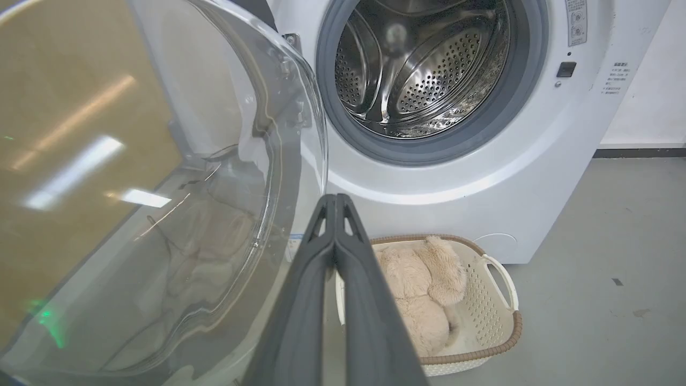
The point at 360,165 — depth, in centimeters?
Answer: About 50.3 cm from the camera.
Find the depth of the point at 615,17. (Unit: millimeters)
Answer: Close to 313 mm.
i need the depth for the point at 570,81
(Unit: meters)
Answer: Its depth is about 0.383 m.
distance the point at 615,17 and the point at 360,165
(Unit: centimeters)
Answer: 41.4 cm
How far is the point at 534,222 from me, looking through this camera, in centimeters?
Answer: About 54.4 cm.
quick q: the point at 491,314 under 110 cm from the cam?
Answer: Yes
